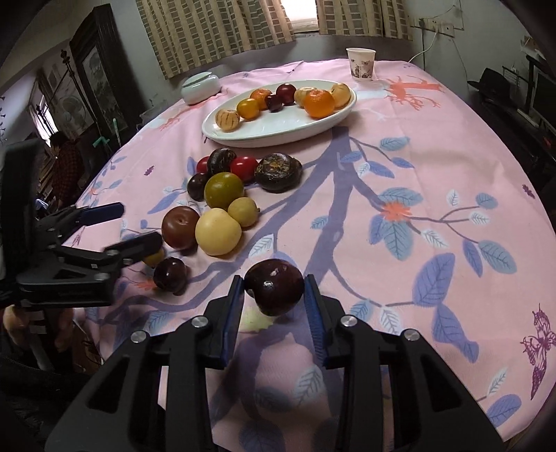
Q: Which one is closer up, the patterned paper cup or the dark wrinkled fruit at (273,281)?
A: The dark wrinkled fruit.
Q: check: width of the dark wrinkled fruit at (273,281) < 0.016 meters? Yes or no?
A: No.
